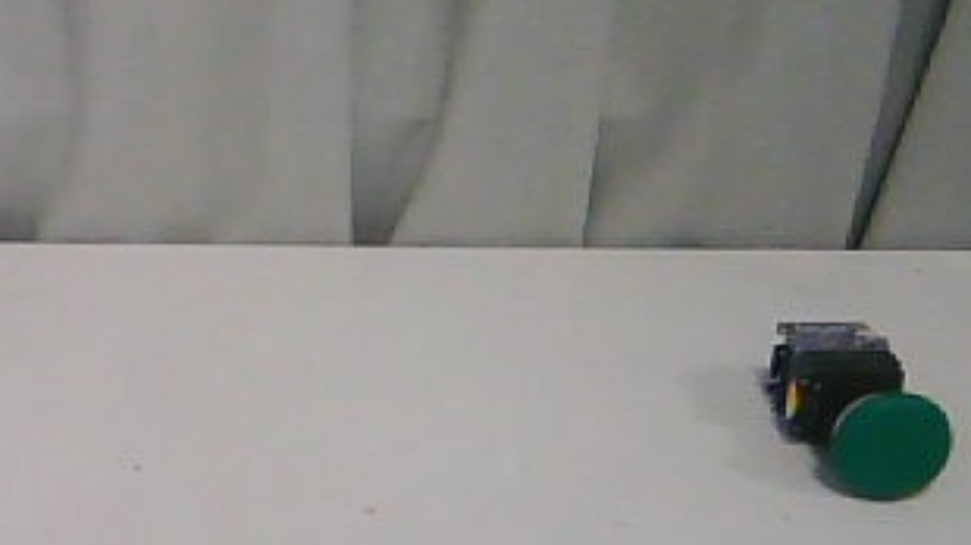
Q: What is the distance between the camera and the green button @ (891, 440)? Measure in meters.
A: ~0.505 meters.
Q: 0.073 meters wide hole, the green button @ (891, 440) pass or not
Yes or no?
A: Yes.
